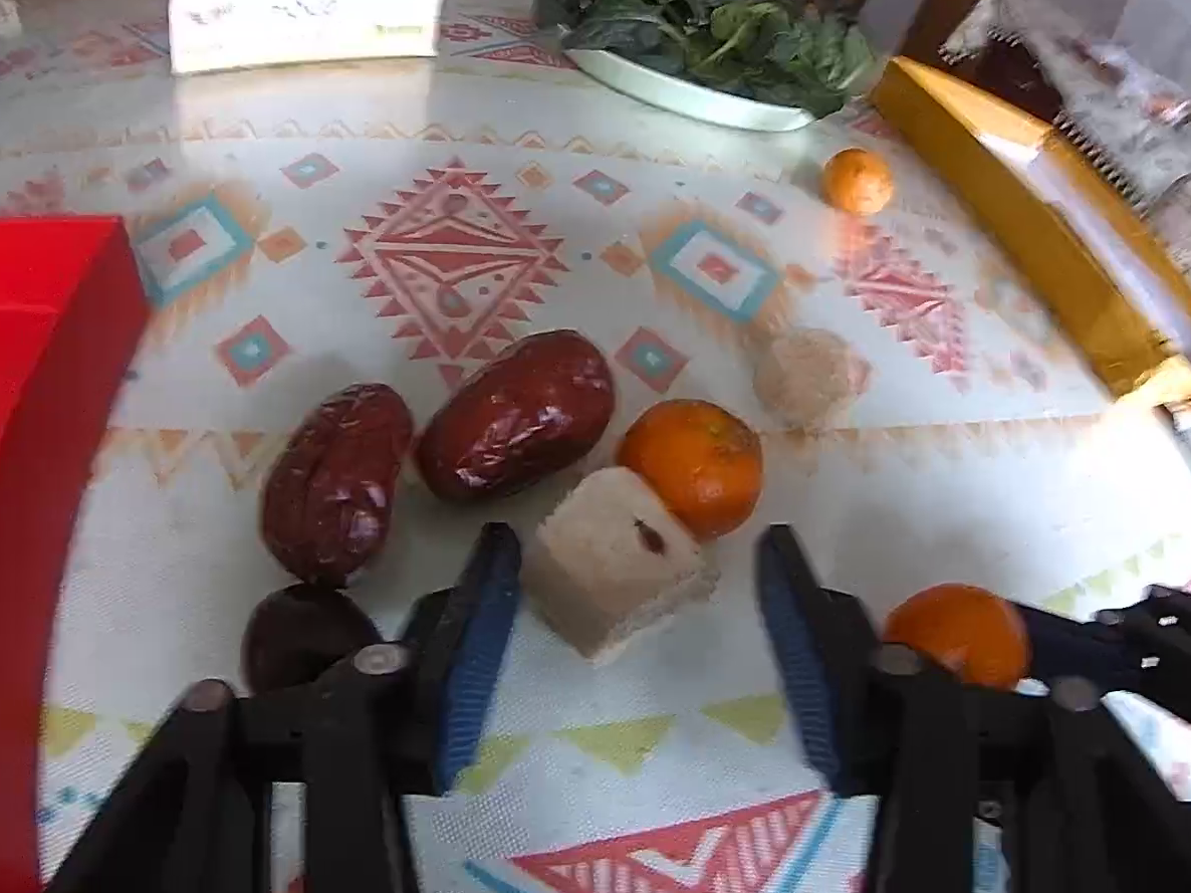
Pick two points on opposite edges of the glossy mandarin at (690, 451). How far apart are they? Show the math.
True size: about 3.2 cm
Endpoints: (646, 410), (754, 511)
Size in the image = sqrt((754 - 646)^2 + (511 - 410)^2) = 148 px
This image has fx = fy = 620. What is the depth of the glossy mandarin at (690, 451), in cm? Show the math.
Depth = focal length * true size / size in the image = 620 * 3.2 / 148 = 13.4 cm
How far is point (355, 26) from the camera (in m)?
0.24
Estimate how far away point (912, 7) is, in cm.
227.8
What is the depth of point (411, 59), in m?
0.27
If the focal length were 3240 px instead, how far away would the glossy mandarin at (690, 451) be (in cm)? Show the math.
Depth = focal length * true size / size in the image = 3240 * 3.2 / 148 = 70.1 cm
